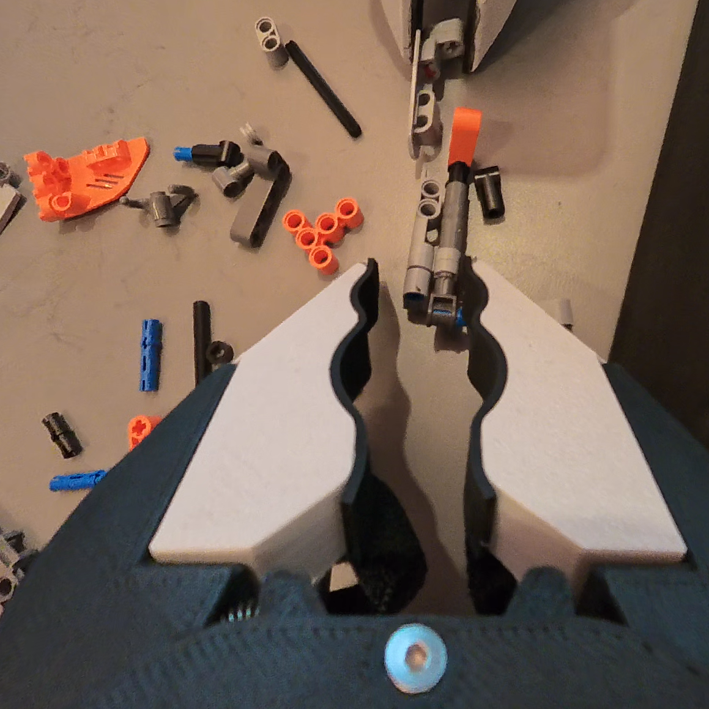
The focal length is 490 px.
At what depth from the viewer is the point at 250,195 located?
6.64 inches

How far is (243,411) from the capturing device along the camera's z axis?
88mm

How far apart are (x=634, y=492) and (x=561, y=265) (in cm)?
9.4

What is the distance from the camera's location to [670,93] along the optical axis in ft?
0.462

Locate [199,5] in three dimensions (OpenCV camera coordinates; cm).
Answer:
(-6.0, -14.0, 19.6)

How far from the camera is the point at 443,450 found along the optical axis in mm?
147

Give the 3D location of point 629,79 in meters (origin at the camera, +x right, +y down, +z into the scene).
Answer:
(0.091, -0.091, 0.145)

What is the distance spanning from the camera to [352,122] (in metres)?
0.166

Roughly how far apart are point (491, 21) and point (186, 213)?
12.2 cm

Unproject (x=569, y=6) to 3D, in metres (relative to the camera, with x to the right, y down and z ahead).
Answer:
(0.075, -0.122, 0.154)

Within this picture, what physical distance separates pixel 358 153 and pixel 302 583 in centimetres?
14.4

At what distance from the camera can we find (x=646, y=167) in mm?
140

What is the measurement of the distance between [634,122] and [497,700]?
0.163 m

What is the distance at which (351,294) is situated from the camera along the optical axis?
115 millimetres

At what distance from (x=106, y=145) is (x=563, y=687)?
0.684 feet

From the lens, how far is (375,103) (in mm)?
169

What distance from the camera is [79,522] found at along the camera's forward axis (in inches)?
2.91
